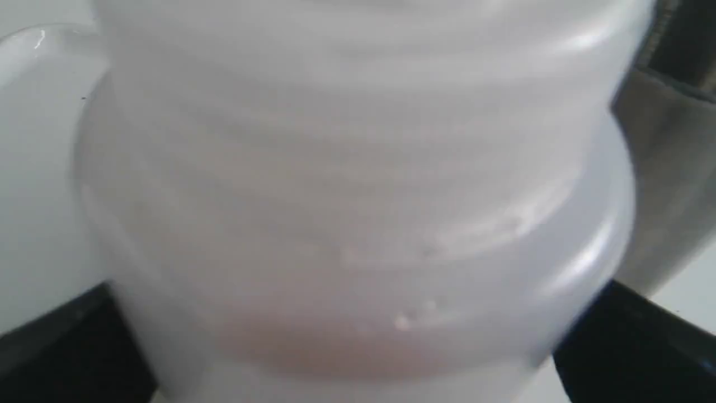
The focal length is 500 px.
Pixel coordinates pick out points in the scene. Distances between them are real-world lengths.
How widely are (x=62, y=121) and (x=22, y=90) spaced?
36 millimetres

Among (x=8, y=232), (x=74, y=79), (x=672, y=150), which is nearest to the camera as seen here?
(x=672, y=150)

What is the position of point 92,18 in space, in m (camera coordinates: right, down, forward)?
(-0.169, -0.109, 0.320)

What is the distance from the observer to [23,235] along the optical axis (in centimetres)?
20.3

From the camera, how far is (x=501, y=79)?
1.045 ft

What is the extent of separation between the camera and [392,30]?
325mm

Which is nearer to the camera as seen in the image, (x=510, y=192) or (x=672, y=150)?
(x=672, y=150)

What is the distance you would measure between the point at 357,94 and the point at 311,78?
1.14 inches

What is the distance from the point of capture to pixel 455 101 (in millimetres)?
307

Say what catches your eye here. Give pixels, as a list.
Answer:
- bottle (358, 196)

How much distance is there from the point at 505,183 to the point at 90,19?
0.28 m

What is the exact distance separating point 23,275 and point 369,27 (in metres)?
0.23

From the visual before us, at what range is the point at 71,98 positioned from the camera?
265 millimetres

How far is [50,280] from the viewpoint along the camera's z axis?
0.19 m

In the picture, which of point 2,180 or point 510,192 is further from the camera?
point 510,192

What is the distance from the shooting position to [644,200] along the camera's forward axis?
15.1 centimetres

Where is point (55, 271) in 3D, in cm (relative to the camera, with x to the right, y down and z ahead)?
(-11.7, 3.2, 19.4)

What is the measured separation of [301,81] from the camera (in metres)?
0.29
